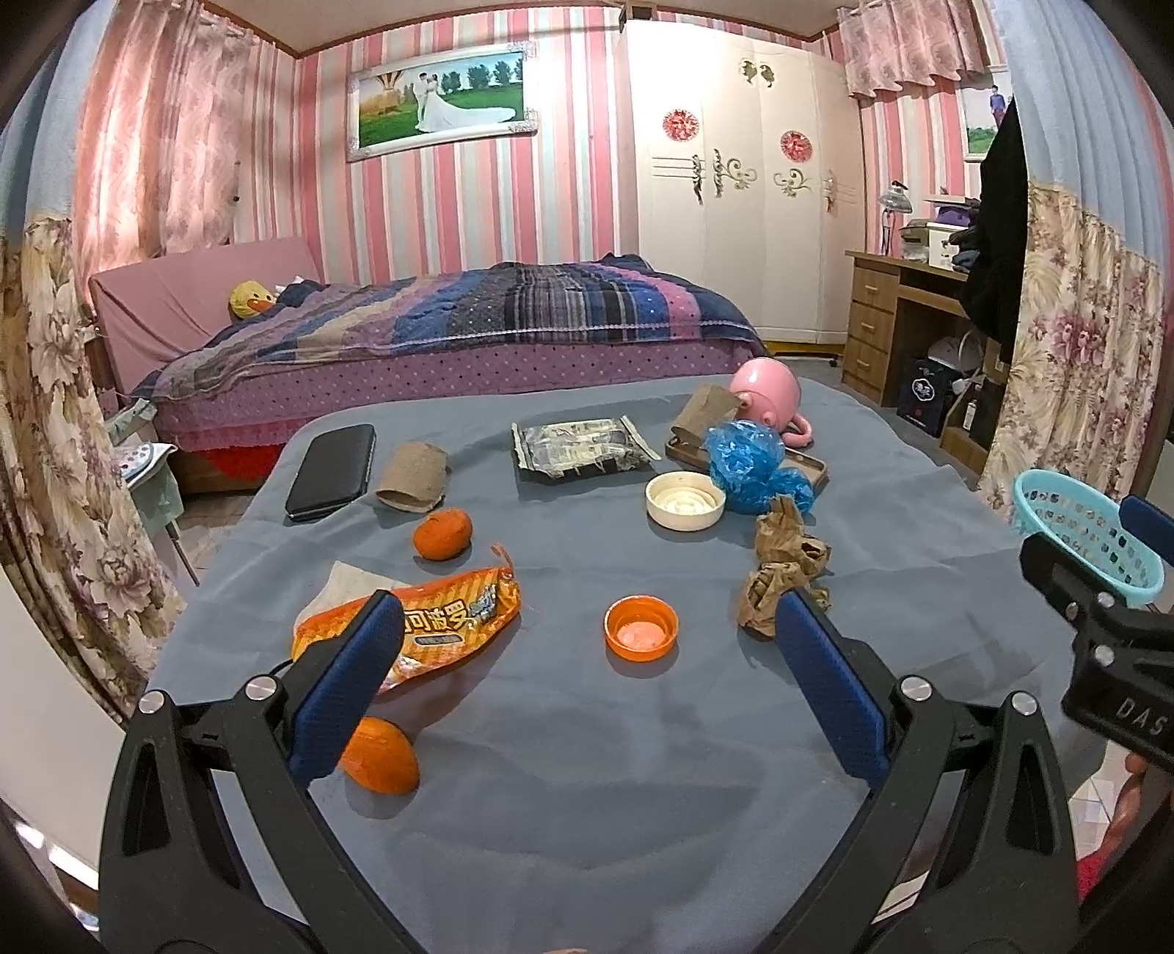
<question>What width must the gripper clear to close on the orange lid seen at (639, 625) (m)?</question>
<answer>I'd estimate 0.042 m.</answer>
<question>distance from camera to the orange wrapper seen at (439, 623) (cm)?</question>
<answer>Estimated at 23.8 cm.</answer>
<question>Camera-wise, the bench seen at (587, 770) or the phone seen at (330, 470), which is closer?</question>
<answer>Closer: the bench</answer>
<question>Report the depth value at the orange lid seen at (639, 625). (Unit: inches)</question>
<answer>Somewhere near 9.7 in.</answer>
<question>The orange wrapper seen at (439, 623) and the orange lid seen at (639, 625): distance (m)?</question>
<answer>Around 0.113 m, point to point.</answer>
